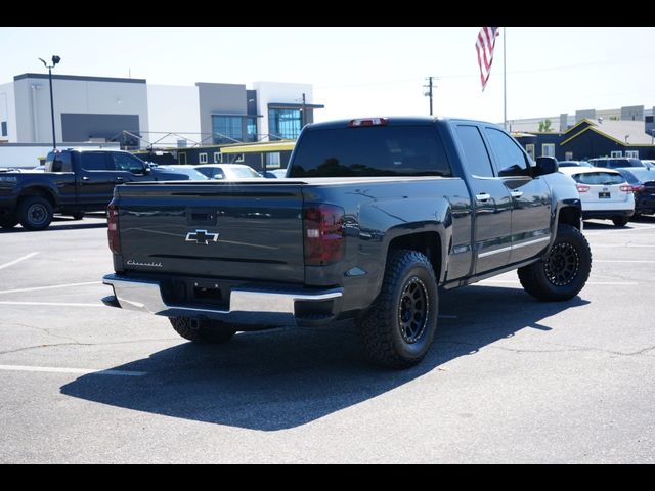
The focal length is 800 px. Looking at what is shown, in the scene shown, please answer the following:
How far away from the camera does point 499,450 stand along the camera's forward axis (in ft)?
14.1

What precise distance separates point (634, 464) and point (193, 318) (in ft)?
10.4

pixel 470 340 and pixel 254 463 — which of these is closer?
pixel 254 463

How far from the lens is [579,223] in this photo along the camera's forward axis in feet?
31.0

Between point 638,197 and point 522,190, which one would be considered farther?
point 638,197

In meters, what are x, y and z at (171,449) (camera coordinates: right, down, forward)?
(-0.87, 1.13, 4.43)

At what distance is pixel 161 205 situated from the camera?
5.91 metres

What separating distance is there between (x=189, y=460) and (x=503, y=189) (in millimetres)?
4477

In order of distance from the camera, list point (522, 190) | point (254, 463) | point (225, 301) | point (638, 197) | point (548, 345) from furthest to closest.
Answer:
1. point (638, 197)
2. point (522, 190)
3. point (548, 345)
4. point (225, 301)
5. point (254, 463)

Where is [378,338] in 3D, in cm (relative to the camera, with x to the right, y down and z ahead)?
(37, 68, 584)

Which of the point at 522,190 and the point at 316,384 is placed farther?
the point at 522,190

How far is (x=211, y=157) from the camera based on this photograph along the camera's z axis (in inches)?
2372

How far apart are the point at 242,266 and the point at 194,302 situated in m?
0.52

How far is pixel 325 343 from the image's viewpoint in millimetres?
7148

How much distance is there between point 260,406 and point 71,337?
2980 millimetres

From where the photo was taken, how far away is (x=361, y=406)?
5.20 metres

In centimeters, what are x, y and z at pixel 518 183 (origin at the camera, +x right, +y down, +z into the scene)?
(191, -62, 798)

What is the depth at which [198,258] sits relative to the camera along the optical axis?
18.9ft

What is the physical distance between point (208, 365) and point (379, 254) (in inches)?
68.9

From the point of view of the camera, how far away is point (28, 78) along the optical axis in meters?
77.1

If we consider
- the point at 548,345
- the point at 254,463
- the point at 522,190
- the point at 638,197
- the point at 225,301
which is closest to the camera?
the point at 254,463

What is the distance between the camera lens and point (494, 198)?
292 inches

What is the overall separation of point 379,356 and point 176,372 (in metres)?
1.58
